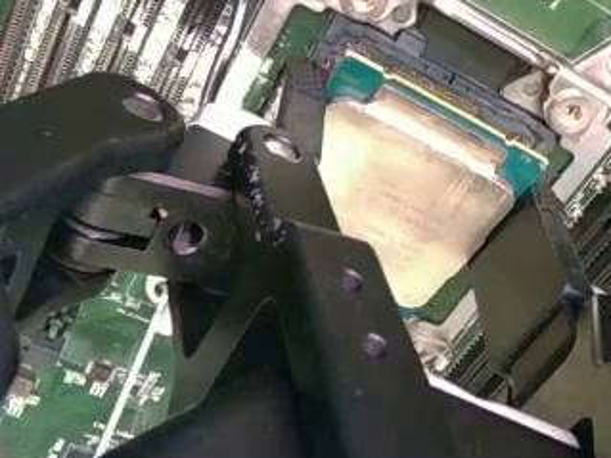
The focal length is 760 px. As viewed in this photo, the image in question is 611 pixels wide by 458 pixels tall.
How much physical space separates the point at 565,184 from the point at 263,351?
0.306ft

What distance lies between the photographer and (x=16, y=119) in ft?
0.300

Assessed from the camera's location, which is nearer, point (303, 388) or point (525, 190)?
point (303, 388)

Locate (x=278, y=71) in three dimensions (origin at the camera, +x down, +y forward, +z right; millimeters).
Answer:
(-30, 147, -5)

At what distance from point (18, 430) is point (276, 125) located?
12.4 centimetres

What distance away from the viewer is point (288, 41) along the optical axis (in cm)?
14.4

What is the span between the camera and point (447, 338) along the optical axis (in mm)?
182

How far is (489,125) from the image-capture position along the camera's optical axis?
0.143 meters

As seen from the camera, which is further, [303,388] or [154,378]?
[154,378]

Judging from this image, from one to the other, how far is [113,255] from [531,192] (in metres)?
0.081

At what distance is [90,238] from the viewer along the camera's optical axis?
0.102 metres

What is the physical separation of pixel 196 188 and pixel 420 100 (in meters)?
0.052

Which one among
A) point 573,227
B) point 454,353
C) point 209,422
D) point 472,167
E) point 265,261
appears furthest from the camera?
point 454,353

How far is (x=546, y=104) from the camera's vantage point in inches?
5.67

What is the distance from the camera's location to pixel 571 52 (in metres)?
0.143

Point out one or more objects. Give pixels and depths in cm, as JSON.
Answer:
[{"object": "cpu", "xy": [414, 194], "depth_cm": 14.7}]

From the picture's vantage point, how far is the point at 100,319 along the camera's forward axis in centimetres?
18.4

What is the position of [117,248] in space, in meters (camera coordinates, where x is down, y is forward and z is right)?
(0.002, 0.103, -0.025)
